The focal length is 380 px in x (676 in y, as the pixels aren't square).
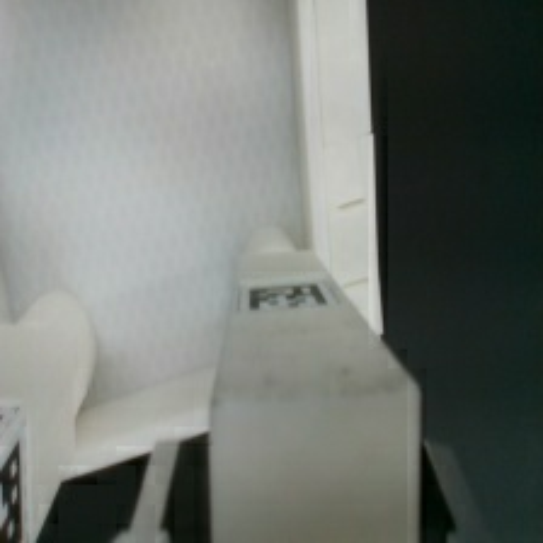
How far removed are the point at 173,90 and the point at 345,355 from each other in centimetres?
13.0

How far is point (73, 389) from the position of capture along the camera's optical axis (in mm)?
161

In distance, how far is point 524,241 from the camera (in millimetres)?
205

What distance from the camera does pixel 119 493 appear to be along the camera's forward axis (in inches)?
7.93

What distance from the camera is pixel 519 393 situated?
0.218 metres

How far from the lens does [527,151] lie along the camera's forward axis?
0.651 ft

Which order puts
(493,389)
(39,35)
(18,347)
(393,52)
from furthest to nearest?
1. (493,389)
2. (393,52)
3. (39,35)
4. (18,347)

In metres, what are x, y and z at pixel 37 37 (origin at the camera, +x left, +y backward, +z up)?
(0.102, -0.164, 0.055)

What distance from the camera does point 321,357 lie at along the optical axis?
0.229 ft

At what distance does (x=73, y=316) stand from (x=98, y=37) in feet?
0.229

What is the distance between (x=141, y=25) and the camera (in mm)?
168

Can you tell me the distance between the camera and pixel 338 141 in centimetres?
15.9

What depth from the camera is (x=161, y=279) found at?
18.5 cm

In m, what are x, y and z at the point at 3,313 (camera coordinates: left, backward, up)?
(0.123, -0.174, -0.012)

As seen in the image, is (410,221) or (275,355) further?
(410,221)

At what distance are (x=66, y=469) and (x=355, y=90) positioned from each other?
0.146 metres

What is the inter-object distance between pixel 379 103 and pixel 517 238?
0.088 m

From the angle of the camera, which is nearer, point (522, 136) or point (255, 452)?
point (255, 452)

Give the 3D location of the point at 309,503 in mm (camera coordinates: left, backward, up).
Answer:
(-5, -61, -21)

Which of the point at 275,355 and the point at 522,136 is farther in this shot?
the point at 522,136

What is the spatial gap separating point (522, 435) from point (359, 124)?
15.4 centimetres

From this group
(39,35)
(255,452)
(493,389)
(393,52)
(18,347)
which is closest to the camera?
(255,452)

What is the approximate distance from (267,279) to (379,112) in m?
0.092
